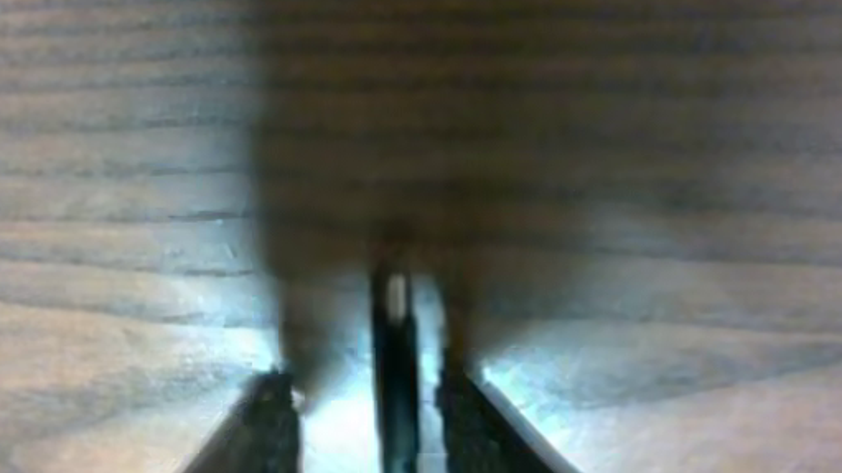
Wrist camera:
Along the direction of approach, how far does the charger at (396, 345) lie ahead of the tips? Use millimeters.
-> 6 millimeters
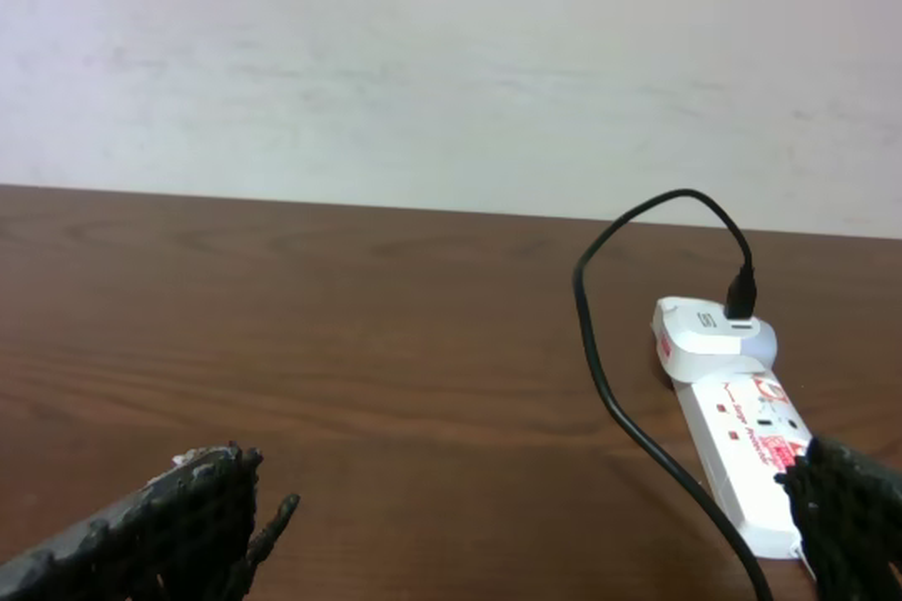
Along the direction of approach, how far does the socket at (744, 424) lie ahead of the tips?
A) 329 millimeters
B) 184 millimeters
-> B) 184 millimeters
